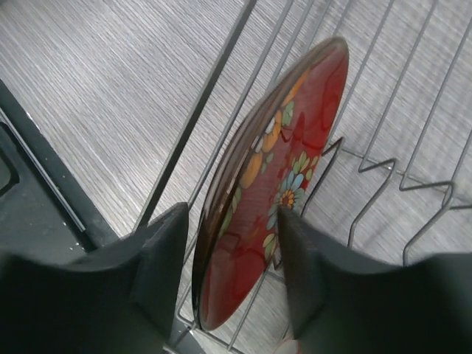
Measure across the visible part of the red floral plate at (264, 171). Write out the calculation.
Actual size ≈ 13.0 cm
Opposite edges: (197, 321), (327, 39)
Size in pixels = √((327 - 197)² + (321 - 39)²) = 311 px
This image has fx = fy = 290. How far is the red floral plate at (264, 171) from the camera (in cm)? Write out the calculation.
Distance = focal length · actual size / size in pixels = 290 · 13.0 / 311 = 12.1 cm
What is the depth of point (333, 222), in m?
0.228
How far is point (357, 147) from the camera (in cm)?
23.4
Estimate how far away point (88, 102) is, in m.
0.269
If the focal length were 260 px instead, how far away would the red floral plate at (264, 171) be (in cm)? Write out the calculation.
Distance = focal length · actual size / size in pixels = 260 · 13.0 / 311 = 10.9 cm
